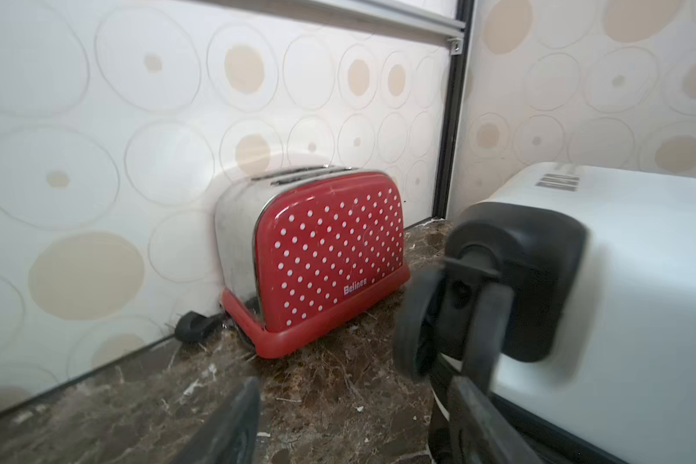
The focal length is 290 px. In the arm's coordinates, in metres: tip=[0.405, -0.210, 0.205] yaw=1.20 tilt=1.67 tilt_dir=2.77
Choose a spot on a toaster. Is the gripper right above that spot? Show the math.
Toaster: pixel (309, 225)
Going straight down, the gripper lands: below the picture
Error right in the picture ≈ -0.053 m
Error up in the picture ≈ 0.251 m
Picture right, in the arm's axes = (cos(yaw), sin(yaw)) = (cos(1.20), sin(1.20)) = (0.362, 0.932)
Picture up, in the arm's axes = (-sin(yaw), cos(yaw)) = (-0.932, 0.362)
Move = error right × picture right + error up × picture up = -0.053 × (0.362, 0.932) + 0.251 × (-0.932, 0.362) = (-0.253, 0.041) m
New position = tip + move = (0.405, -0.210) + (-0.253, 0.041) = (0.152, -0.169) m
Length of the move = √((-0.253)² + 0.041²) = 0.256 m
Lined up (within 0.02 m)? 0.256 ≥ 0.02, so no
